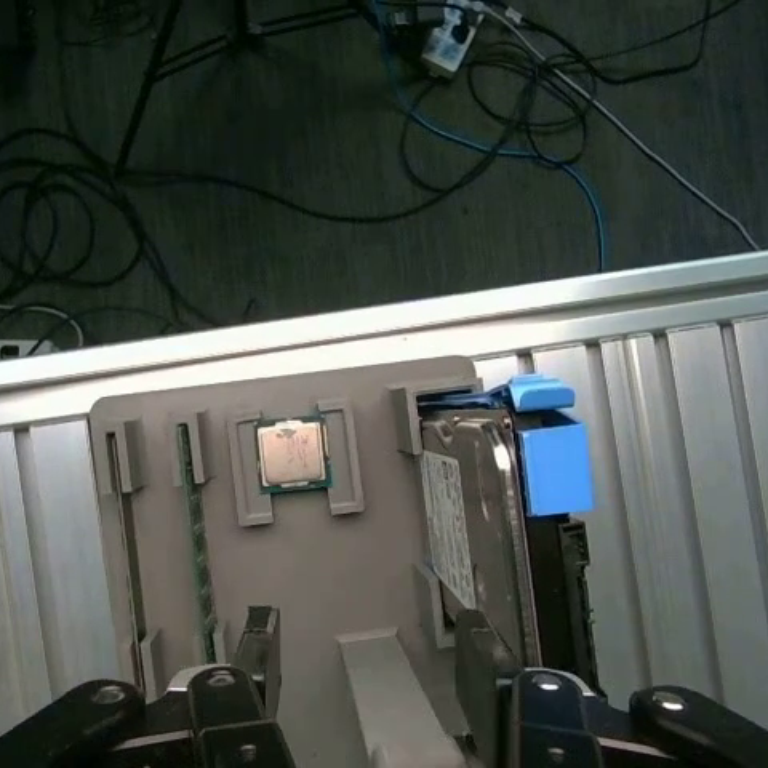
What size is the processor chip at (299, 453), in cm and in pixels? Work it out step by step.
True size ≈ 3.5 cm
Edge pixels: (257, 457), (326, 451)
Size in the image = √((326 − 257)² + (457 − 451)²) = 69 px
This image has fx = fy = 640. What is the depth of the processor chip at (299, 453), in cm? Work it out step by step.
Depth = focal length × true size ÷ size in the image = 640 × 3.5 ÷ 69 = 32.5 cm
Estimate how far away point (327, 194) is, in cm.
118.3
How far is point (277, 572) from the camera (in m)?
0.333
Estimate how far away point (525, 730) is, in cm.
9.2
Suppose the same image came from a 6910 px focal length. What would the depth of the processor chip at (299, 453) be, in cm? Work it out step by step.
Depth = focal length × true size ÷ size in the image = 6910 × 3.5 ÷ 69 = 350.5 cm
